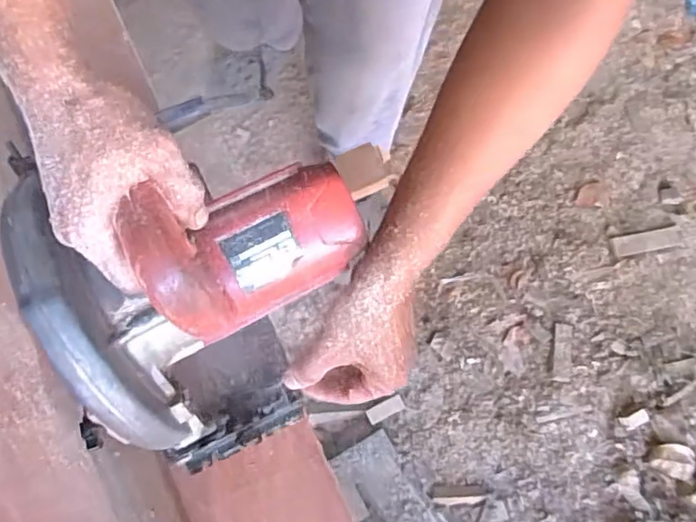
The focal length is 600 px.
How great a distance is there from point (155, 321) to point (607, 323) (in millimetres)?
1060

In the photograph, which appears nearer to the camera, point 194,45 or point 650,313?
point 650,313

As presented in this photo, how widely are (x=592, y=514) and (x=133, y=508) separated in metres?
0.947

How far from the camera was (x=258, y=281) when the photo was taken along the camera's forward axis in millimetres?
416

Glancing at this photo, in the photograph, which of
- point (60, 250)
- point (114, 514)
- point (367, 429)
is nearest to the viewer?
point (60, 250)

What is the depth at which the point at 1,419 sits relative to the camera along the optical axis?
519mm

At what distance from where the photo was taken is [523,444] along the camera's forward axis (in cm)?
117.7

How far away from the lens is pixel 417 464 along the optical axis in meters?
1.153

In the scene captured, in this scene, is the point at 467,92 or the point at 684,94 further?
the point at 684,94

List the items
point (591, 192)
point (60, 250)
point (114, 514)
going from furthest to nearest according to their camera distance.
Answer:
point (591, 192) → point (114, 514) → point (60, 250)

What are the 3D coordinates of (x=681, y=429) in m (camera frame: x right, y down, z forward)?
(0.639, 0.323, 1.147)

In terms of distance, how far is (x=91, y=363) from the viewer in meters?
0.356

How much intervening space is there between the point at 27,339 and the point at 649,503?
109.3cm

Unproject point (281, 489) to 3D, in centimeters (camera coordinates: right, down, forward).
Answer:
(-5.6, 19.3, 50.4)

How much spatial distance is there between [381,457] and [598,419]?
432 millimetres

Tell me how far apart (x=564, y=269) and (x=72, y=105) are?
110.4cm

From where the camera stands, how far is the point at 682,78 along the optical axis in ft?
4.649

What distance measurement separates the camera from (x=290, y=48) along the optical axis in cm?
133.3

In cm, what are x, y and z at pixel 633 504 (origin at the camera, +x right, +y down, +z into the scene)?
(53.3, 45.6, 111.8)

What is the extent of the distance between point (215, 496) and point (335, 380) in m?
0.142

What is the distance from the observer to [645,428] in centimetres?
115.3

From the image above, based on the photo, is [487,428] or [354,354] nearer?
[354,354]

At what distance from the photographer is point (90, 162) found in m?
0.326
